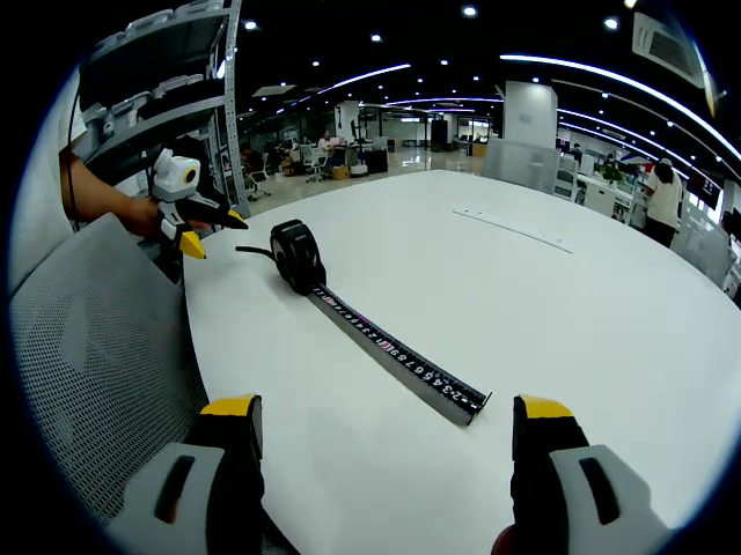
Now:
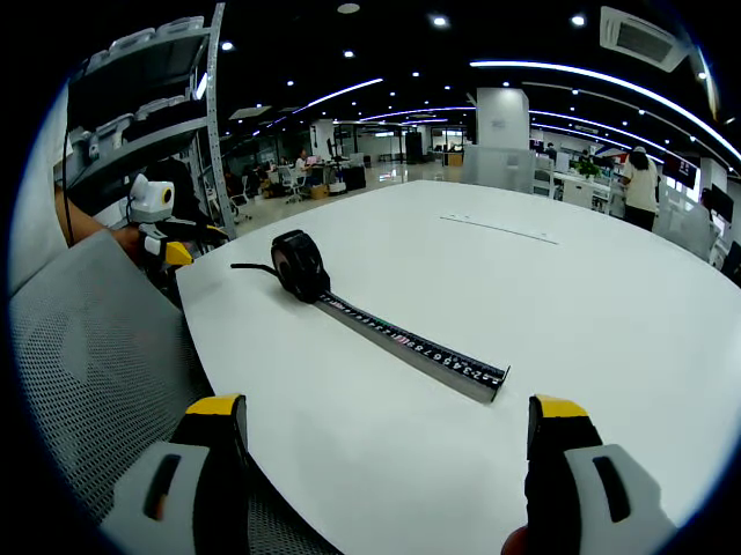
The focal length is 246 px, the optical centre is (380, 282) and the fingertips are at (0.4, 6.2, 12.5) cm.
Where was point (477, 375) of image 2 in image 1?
[456, 396]
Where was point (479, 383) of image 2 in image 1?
[457, 405]
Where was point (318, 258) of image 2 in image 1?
[315, 250]
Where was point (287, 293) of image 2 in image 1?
[284, 281]
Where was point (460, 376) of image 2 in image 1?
[439, 395]
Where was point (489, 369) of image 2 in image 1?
[470, 391]
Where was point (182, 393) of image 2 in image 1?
[174, 381]
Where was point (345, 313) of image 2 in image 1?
[336, 310]
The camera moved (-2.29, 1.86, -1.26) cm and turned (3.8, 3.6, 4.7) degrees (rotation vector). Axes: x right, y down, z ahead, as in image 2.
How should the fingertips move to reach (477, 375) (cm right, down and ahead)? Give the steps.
In image 1: (456, 396)
Lens distortion: noticeable, but triangulation still works here
Without the rotation = (456, 396) rotated by (-3.8, -3.6, -4.7) degrees = (451, 408)
Parallax in y = 408 − 375 = 33 px
Pixels from centre = 408 − 282 = 126 px
Depth = (focal length × move down − pixels from centre × move ahead) / parallax = (246 × 1.86 − 126 × (-1.26)) / 33 = (457.56 − (-158.76)) / 33 = 616.32 / 33 = 18.7 cm
Right of the camera ≈ 8.2 cm
Down from the camera ≈ 7.9 cm
From the fingertips = (right, down, depth) − fingertips = (8.2, 7.9, 18.7) − (0.4, 6.2, 12.5) = (7.8, 1.7, 6.2) cm
Would the fingertips close on that exact spot? no
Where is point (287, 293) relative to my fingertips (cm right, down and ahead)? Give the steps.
In image 1: (284, 281)
Lens distortion: small
Without the rotation = (284, 281) rotated by (-3.8, -3.6, -4.7) degrees = (266, 306)
Parallax in x = 266 − 287 = -21 px
Pixels from centre = 266 − 380 = -114 px
Depth = (focal length × move right − pixels from centre × move ahead) / parallax = (246 × (-2.29) − (-114) × (-1.26)) / (-21) = (-563.34 − 143.64) / (-21) = -706.98 / (-21) = 33.7 cm
Right of the camera ≈ -13.4 cm
Down from the camera ≈ 1.5 cm
From the fingertips = (right, down, depth) − fingertips = (-13.4, 1.5, 33.7) − (0.4, 6.2, 12.5) = (-13.8, -4.7, 21.2) cm
Would the fingertips close on that exact spot? no
